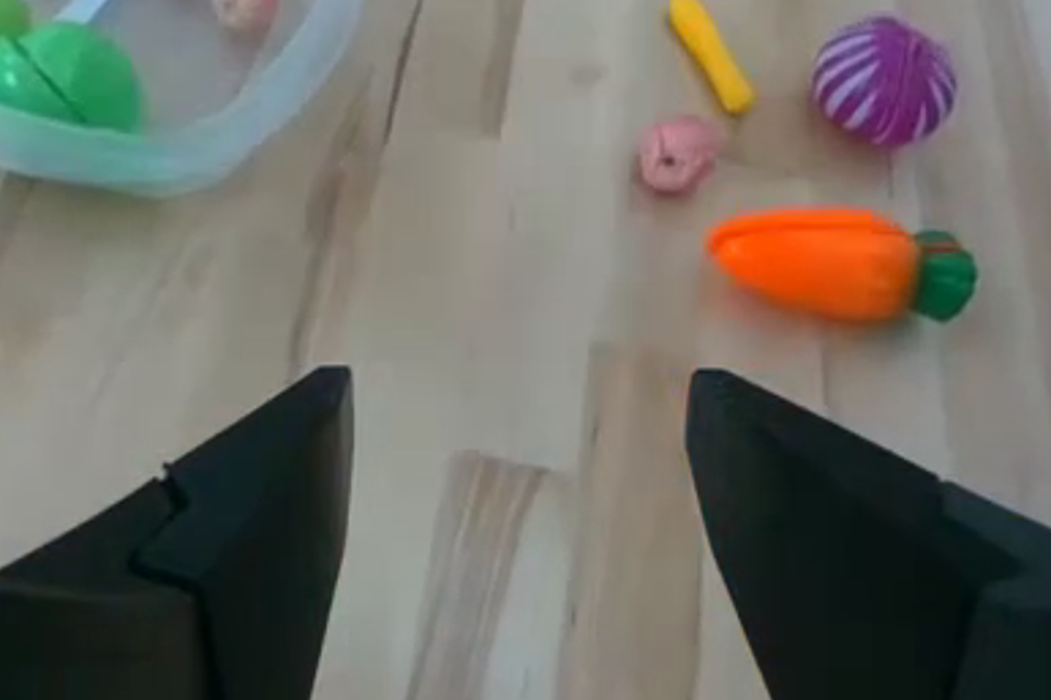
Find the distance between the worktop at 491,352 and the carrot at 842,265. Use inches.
4.9
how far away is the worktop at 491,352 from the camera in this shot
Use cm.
30.7
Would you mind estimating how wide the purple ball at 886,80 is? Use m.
0.056
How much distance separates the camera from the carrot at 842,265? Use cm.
30.5
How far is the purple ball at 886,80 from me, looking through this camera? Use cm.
34.6
